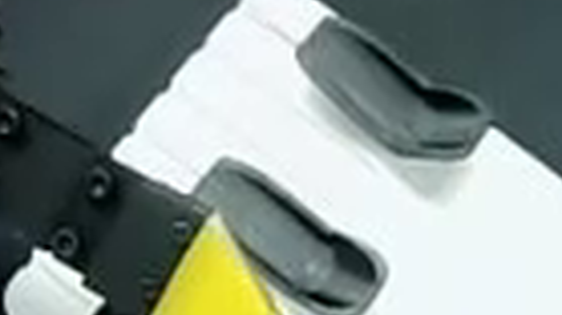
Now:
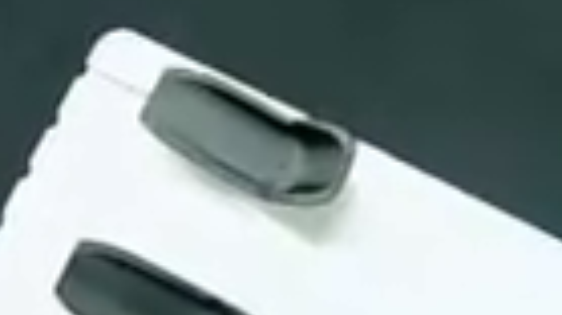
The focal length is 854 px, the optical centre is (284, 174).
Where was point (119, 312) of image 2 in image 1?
[248, 230]
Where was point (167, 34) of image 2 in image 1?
out of view
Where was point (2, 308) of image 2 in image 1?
hidden
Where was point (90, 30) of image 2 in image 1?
out of view
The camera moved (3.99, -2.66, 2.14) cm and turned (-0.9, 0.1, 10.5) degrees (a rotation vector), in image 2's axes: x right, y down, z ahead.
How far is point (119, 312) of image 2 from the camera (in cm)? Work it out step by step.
Same point in image 1: (248, 230)
Lens distortion: small
With the camera's turn undone = (248, 230) rotated by (0.9, -0.1, -10.5) degrees = (256, 222)
Parallax in x = 256 - 119 = 137 px
Pixels from centre = 256 - 284 = -28 px
Depth = (focal length * move right - pixels from centre * move ahead) / parallax = (854 * 3.99 - (-28) * 2.14) / 137 = (3407.46 - (-59.92)) / 137 = 3467.38 / 137 = 25.3 cm
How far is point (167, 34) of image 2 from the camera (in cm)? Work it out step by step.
Same point in image 1: out of view, so can't triangulate
Estimated depth: about 30.0 cm
